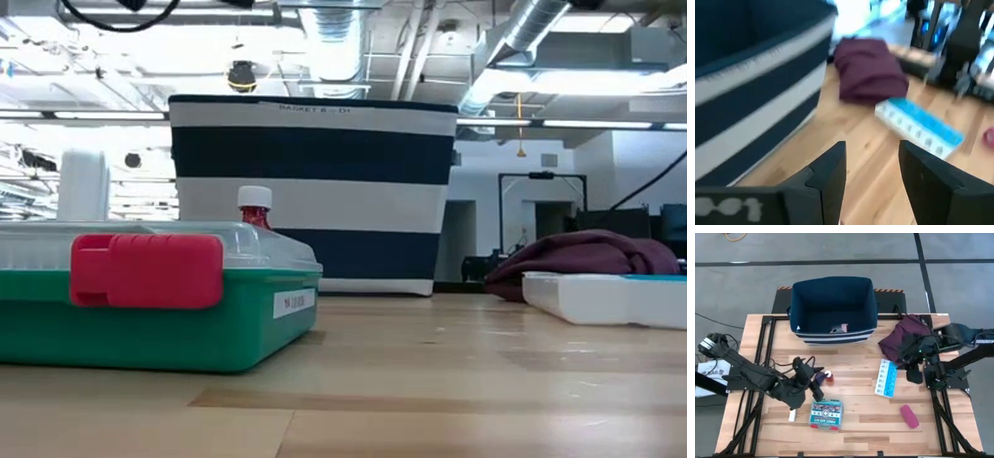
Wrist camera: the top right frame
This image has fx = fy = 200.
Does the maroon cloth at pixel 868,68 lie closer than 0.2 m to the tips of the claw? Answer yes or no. no
